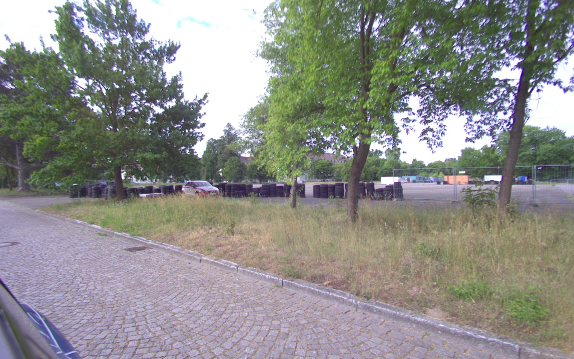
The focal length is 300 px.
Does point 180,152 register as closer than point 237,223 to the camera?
No

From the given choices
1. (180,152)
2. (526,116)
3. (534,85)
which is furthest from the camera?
(180,152)

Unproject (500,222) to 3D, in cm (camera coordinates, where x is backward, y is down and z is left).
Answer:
(-587, 83, -430)

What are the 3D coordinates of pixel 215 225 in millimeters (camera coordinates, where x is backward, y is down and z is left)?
(-8318, 1271, 1862)

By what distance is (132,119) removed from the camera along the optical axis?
63.6ft

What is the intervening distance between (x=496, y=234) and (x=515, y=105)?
11.4 feet

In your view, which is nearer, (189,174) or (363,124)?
(363,124)

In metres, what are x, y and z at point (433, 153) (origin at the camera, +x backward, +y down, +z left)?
(-8.81, -0.71, -4.47)

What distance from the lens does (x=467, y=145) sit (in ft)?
26.0

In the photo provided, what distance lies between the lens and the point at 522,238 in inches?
188

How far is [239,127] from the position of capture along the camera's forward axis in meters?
11.9

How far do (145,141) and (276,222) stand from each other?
1037cm

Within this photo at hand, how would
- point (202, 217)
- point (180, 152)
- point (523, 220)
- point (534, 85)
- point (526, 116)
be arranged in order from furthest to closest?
point (180, 152) → point (202, 217) → point (523, 220) → point (526, 116) → point (534, 85)

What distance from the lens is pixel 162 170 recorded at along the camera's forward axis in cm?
2017

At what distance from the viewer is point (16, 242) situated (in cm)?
814

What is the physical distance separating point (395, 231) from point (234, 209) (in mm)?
6081

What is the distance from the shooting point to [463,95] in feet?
17.4

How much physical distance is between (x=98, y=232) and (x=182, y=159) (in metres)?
9.04

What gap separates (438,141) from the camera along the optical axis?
875 cm

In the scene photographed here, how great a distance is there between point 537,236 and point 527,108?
229 centimetres

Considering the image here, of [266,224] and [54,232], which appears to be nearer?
[266,224]

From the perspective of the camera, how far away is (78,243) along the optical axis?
7.84 m

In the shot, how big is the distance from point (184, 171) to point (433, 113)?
16573 millimetres
